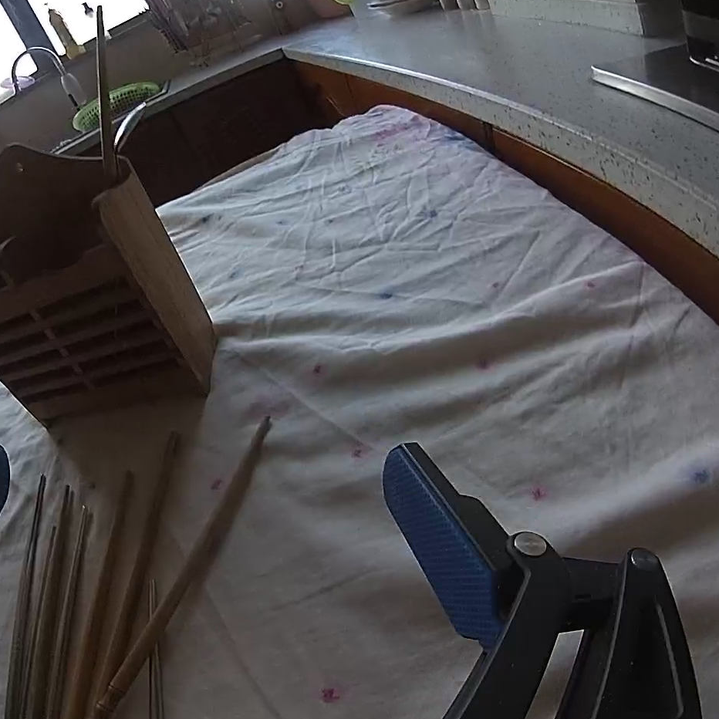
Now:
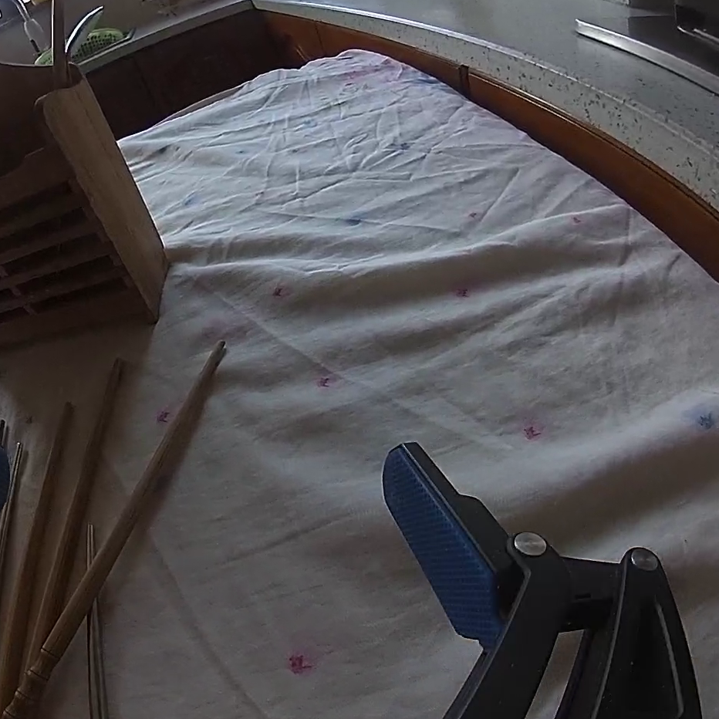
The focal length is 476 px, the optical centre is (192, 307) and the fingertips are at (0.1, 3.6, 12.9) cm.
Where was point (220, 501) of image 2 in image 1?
[265, 559]
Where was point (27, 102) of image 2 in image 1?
[82, 199]
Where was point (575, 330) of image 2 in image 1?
[584, 396]
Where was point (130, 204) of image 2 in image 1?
[181, 291]
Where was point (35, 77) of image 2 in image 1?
[87, 171]
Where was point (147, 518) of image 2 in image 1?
[203, 574]
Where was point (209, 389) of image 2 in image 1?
[256, 460]
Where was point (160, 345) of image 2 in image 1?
[211, 419]
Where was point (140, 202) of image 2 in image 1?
[189, 286]
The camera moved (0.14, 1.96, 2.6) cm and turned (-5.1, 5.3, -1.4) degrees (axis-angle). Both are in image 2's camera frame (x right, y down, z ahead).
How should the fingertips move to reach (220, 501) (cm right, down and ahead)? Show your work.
Match in image 1: (265, 559)
Lens distortion: too large to triangulate
Depth by eye: about 16.5 cm
Right of the camera: about 1.0 cm
Down from the camera: about 7.1 cm
Offset = (right, down, depth) - fingertips = (1.0, 7.1, 16.5) - (0.1, 3.6, 12.9) = (0.9, 3.5, 3.6) cm
Is that point where the fingertips would close? no
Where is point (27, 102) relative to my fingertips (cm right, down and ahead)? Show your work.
Match in image 1: (82, 199)
Lens distortion: too large to triangulate
Depth by eye: about 23.7 cm
Right of the camera: about -9.2 cm
Down from the camera: about -11.5 cm
Offset = (right, down, depth) - fingertips = (-9.2, -11.5, 23.7) - (0.1, 3.6, 12.9) = (-9.3, -15.1, 10.8) cm
Is that point where the fingertips would close? no
